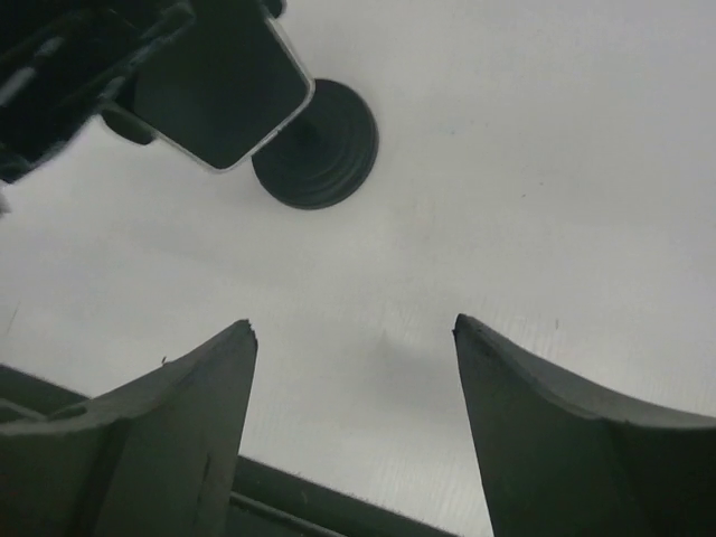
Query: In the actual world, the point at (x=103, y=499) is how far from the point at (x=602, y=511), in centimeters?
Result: 7 cm.
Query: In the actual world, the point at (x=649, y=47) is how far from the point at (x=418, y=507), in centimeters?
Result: 40 cm.
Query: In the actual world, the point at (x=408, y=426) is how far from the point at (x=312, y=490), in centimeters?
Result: 9 cm.
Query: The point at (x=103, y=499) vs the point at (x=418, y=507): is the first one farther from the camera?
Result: No.
